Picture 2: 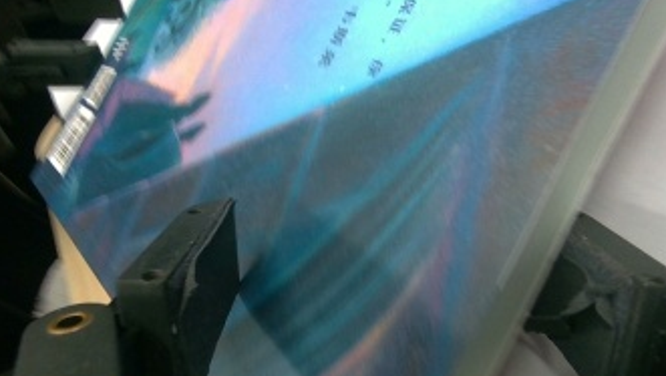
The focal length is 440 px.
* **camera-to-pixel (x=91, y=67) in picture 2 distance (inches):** 9.0
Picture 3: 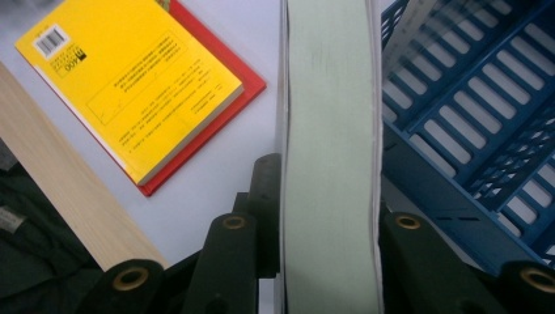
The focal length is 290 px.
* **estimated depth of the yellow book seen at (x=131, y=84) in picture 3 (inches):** 11.6
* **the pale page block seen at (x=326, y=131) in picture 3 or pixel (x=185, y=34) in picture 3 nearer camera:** pale page block seen at (x=326, y=131) in picture 3
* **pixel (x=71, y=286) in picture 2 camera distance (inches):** 11.4
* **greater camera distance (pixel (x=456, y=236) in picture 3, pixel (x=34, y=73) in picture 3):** pixel (x=34, y=73) in picture 3
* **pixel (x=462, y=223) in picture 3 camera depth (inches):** 9.3
